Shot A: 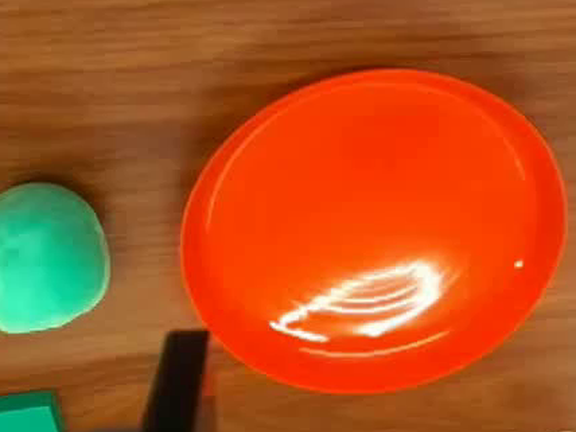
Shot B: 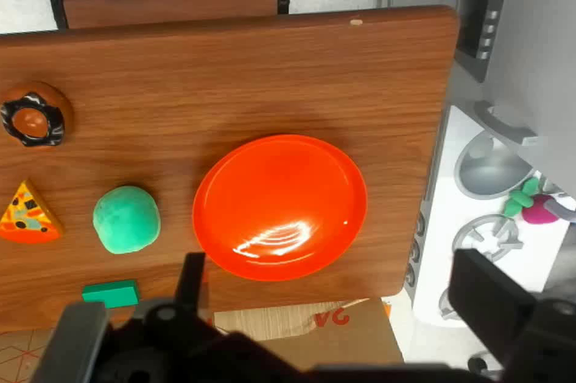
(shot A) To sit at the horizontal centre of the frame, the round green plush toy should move right.
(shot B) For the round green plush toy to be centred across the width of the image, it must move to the right.
